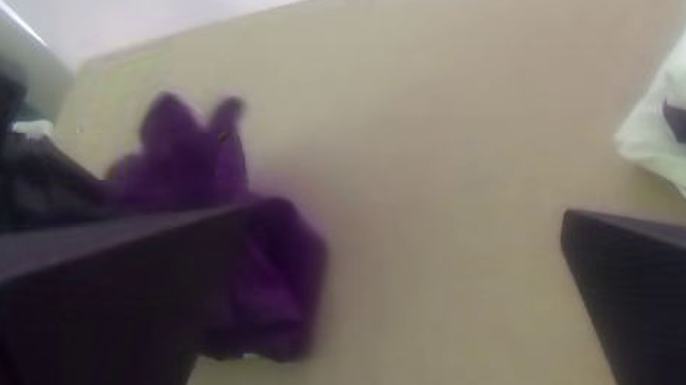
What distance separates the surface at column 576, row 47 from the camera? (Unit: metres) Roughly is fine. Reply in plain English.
Looks like 0.38 m.
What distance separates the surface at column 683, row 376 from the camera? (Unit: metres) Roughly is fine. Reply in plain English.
Looks like 0.06 m.
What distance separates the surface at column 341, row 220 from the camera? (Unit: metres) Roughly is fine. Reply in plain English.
Looks like 0.44 m.
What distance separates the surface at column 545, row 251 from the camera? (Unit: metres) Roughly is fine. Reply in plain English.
Looks like 0.34 m.
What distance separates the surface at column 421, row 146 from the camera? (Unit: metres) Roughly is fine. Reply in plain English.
Looks like 0.43 m.
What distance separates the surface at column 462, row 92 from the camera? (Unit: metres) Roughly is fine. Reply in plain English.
Looks like 0.43 m.
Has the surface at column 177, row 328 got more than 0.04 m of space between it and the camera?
yes
